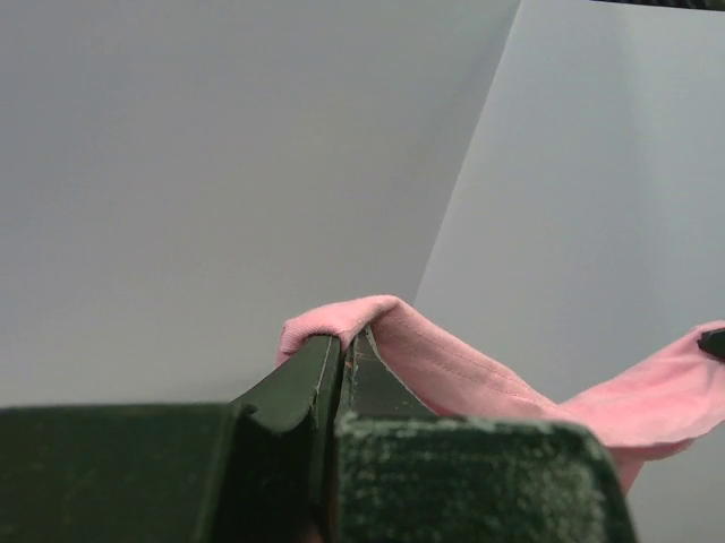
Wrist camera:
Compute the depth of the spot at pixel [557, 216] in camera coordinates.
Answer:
0.890 m
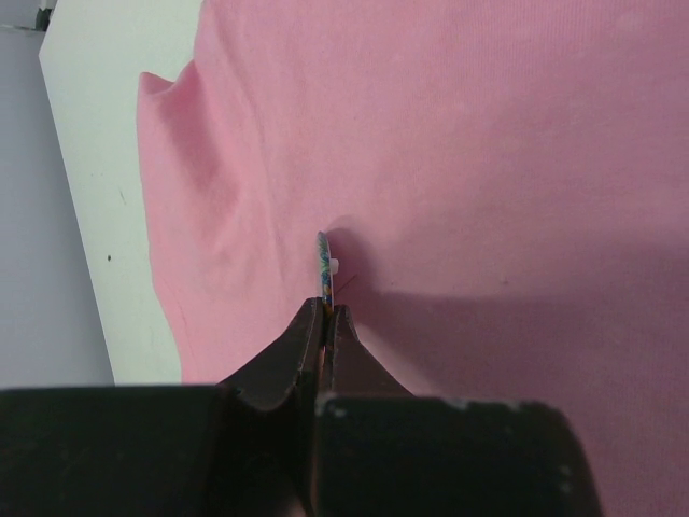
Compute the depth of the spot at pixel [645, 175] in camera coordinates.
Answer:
0.088 m
